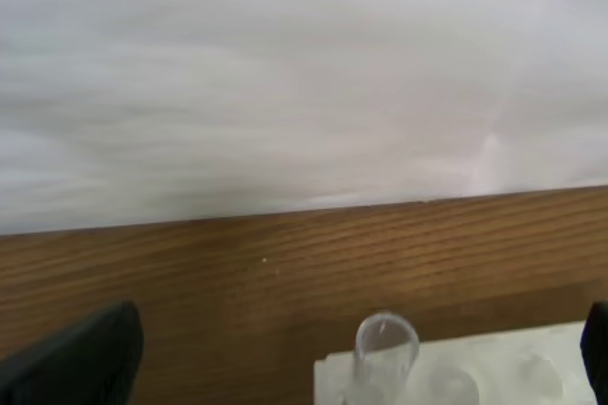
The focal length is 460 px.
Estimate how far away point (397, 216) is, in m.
0.320
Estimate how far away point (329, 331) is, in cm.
25.7
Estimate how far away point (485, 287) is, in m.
0.283
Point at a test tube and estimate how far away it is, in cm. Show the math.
Pixel: (373, 384)
Opposite edges: (353, 359), (410, 369)
Size in pixels = sqrt((410 - 353)**2 + (369 - 359)**2) = 58 px
True size ~ 2.0 cm
Distance from the camera = focal length * true size / size in pixels = 460 * 2.0 / 58 = 15.9 cm
